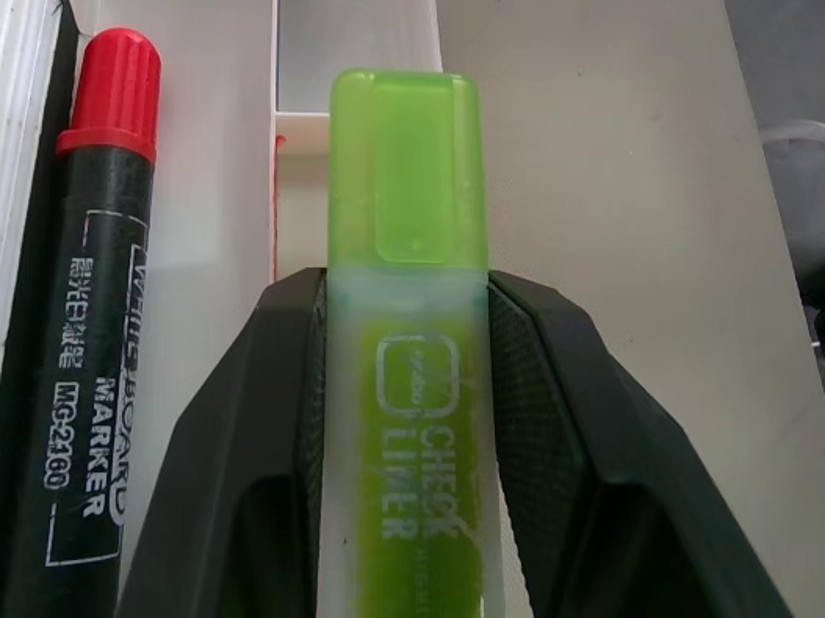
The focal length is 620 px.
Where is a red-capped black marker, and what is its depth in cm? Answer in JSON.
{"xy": [90, 338], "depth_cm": 11.8}
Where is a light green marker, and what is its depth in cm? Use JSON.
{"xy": [409, 338], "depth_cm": 8.8}
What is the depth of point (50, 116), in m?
0.131
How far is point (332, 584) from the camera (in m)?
0.083
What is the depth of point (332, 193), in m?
0.103
